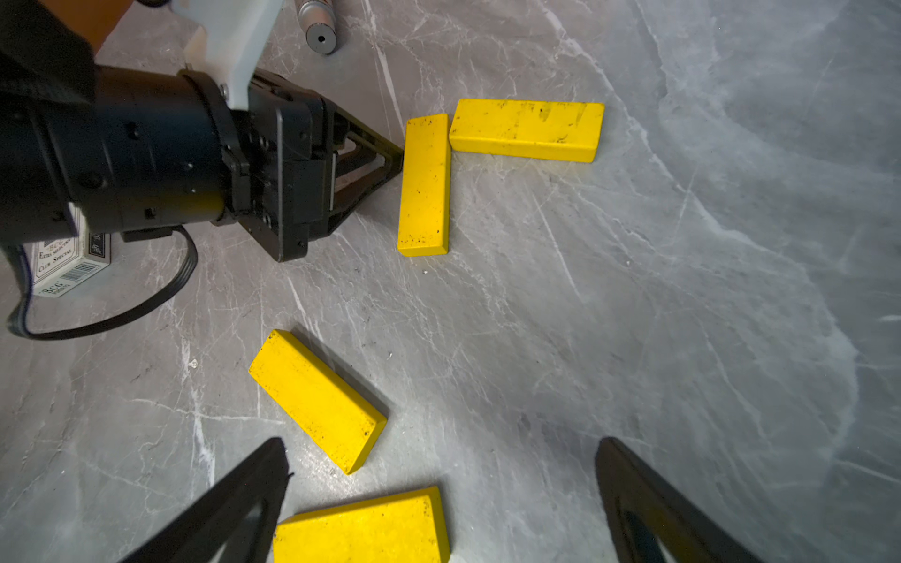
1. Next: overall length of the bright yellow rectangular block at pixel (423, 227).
9.2 centimetres.
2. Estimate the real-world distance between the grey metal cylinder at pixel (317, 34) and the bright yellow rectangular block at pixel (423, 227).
19.8 centimetres.
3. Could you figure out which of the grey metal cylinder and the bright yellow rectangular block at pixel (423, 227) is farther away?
The grey metal cylinder.
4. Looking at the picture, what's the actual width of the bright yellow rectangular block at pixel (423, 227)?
3.1 centimetres.
